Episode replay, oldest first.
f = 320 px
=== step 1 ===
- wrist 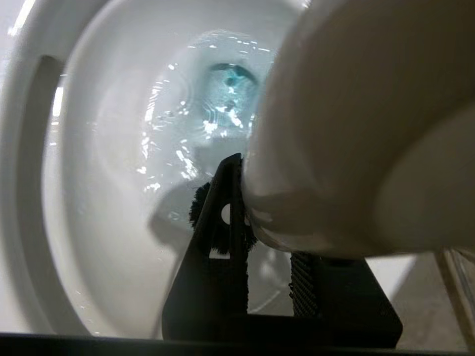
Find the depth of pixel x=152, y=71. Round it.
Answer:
32 centimetres
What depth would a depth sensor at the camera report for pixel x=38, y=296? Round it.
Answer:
25 centimetres
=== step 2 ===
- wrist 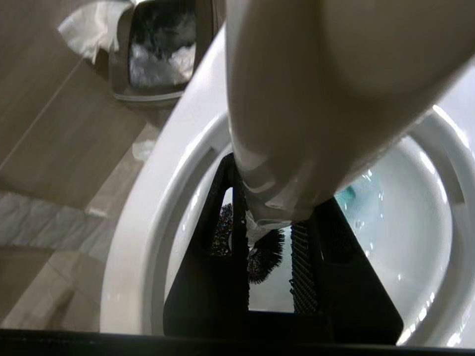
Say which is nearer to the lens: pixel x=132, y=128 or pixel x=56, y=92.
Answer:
pixel x=56, y=92
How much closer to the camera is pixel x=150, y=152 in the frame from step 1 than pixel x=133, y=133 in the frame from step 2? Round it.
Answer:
45 centimetres
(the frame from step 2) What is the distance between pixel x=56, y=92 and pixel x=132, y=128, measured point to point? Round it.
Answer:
23 centimetres
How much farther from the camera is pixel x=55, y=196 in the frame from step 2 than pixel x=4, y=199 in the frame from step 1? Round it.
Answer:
48 centimetres
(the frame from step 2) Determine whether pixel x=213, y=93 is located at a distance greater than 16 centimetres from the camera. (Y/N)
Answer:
Y
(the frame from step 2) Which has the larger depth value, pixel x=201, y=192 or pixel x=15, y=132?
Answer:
pixel x=15, y=132
